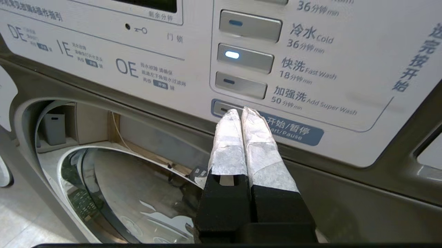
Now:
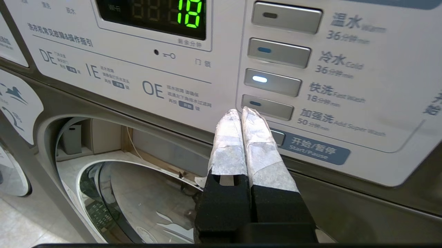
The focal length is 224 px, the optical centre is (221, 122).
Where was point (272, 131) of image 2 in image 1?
hidden
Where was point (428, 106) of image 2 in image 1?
[396, 82]
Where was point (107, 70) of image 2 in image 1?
[80, 47]
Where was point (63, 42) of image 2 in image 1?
[32, 16]
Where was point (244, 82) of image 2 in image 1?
[217, 58]
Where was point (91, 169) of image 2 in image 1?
[73, 155]
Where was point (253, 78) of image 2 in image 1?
[226, 53]
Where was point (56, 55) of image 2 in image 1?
[25, 31]
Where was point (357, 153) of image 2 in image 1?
[330, 133]
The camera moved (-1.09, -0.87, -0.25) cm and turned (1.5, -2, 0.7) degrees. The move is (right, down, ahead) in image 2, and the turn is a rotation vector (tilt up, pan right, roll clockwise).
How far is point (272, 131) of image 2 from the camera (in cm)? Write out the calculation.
Match in image 1: hidden, so can't triangulate
Depth by eye ≈ 13.4 cm
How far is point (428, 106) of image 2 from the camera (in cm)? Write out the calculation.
Match in image 1: (396, 82)
Lens distortion: small
With the camera's turn undone = (396, 82) rotated by (-1.5, 2, -0.7) degrees = (408, 85)
Shift in y = 85 − 106 = -21 px
Pixels from centre = 85 − 122 = -37 px
Depth = (focal length × move down − pixels from centre × move ahead) ÷ shift = (224 × (-0.87) − (-37) × (-0.25)) ÷ (-21) = (-194.88 − 9.25) ÷ (-21) = -204.13 ÷ (-21) = 9.7 cm
